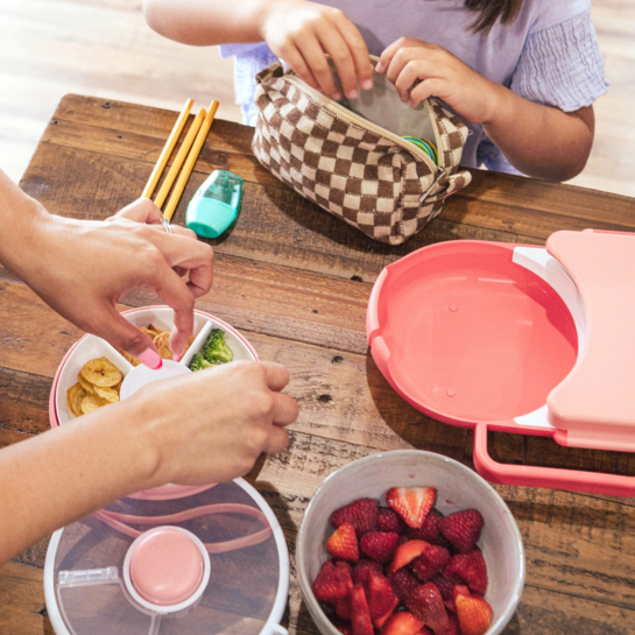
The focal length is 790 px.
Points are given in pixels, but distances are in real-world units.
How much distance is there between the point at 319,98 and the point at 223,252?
0.21 meters

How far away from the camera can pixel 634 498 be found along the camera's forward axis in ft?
2.61

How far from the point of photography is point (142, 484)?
2.11ft

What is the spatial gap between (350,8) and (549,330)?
1.77ft

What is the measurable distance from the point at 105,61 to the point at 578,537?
198 cm

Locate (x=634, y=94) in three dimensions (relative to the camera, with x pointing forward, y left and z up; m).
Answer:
(2.24, -0.92, 0.65)

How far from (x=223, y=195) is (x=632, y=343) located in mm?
492

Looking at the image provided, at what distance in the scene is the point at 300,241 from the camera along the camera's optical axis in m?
0.95

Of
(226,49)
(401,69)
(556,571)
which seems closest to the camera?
(556,571)

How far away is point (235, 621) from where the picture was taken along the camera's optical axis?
70 centimetres

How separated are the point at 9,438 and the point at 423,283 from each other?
478 mm

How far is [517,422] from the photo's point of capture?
31.1 inches

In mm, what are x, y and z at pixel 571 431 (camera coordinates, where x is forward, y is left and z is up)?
(784, -250, -112)

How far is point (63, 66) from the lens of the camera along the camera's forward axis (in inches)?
88.7

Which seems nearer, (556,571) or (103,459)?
(103,459)

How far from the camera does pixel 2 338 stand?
866mm

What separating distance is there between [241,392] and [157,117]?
0.51m

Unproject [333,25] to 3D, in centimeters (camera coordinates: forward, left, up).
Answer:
(88, -2, 34)

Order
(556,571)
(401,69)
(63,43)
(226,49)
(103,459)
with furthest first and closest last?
(63,43) → (226,49) → (401,69) → (556,571) → (103,459)

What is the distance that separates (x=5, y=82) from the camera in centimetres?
223

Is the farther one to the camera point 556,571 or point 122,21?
point 122,21

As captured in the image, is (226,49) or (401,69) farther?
(226,49)

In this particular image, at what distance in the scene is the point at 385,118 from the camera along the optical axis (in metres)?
0.97
